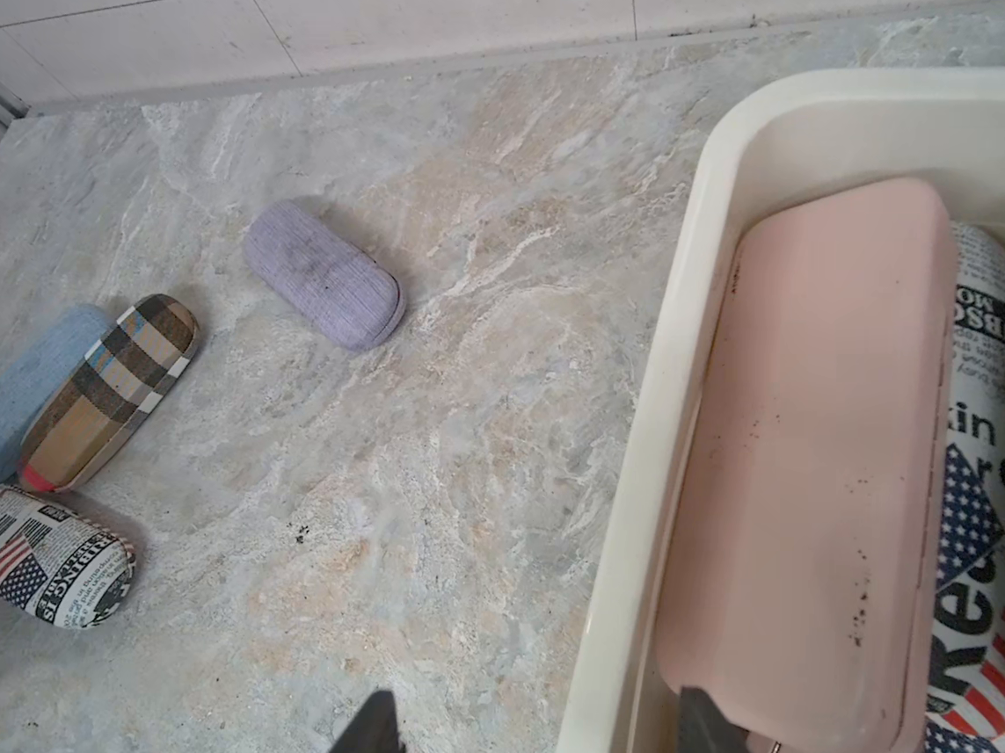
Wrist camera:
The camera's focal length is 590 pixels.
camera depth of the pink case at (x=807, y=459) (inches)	7
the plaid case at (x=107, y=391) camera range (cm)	45
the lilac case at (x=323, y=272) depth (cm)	43
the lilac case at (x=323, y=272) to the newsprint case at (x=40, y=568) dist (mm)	262
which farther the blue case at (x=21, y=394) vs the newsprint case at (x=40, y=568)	blue case
